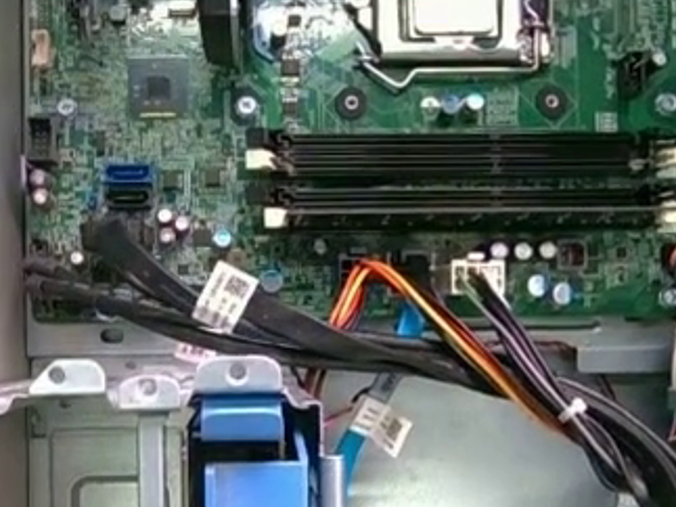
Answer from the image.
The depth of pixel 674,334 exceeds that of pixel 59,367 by 17.2 centimetres.
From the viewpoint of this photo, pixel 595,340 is 32.5 centimetres away.
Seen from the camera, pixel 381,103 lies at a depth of 31.8 centimetres.
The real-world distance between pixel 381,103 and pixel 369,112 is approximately 0.6 centimetres.
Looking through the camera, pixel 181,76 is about 30.9 centimetres away.
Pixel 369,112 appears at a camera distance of 31.7 centimetres.
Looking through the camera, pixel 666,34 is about 33.5 centimetres away.
